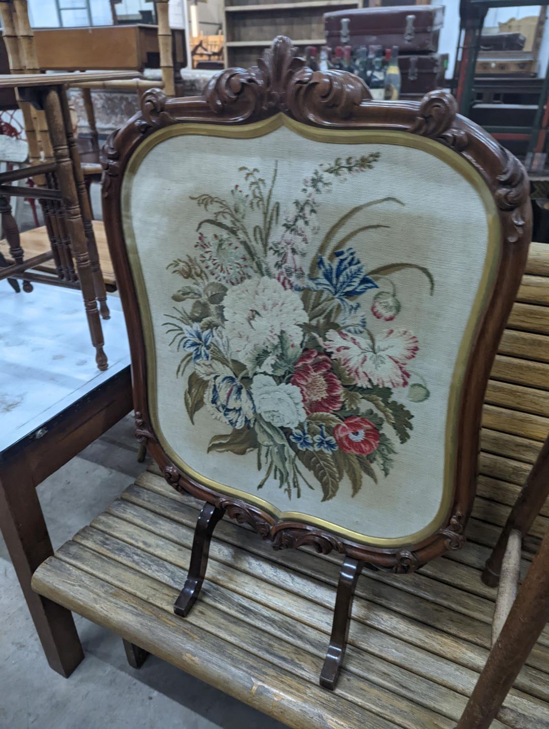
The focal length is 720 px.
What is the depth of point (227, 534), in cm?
133.7
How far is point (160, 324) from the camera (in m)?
1.12
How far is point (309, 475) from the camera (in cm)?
110.6
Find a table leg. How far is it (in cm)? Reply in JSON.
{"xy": [74, 218], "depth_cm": 134.4}
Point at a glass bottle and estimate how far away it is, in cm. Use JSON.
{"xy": [393, 77], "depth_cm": 254.5}
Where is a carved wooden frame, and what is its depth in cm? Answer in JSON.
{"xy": [332, 113], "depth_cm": 88.4}
